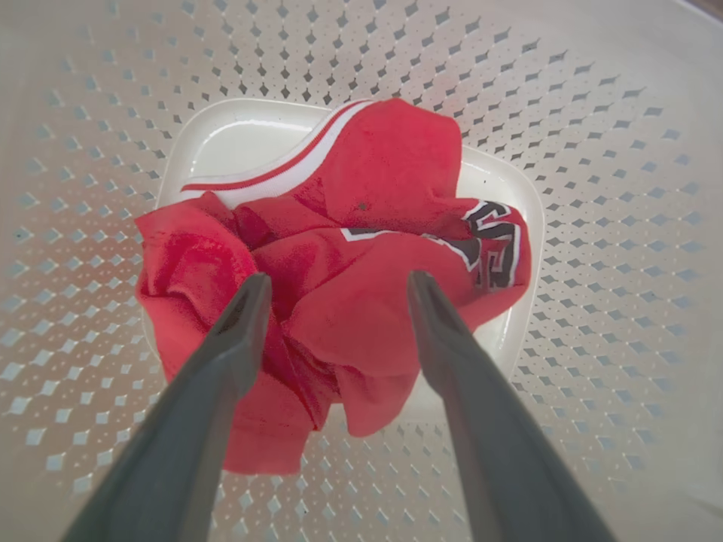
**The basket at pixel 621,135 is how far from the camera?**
18.0 cm

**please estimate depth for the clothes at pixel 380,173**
19.7 cm

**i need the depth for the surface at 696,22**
11.6 cm

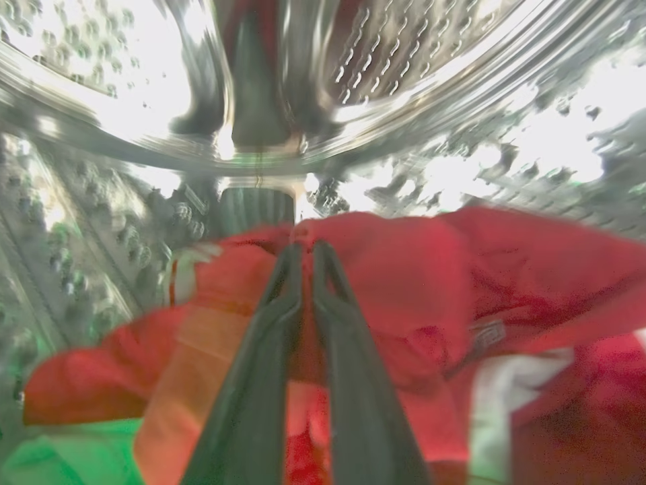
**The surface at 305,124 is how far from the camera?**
31.7 cm

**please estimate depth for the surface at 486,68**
27.1 cm

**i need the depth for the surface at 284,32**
24.4 cm

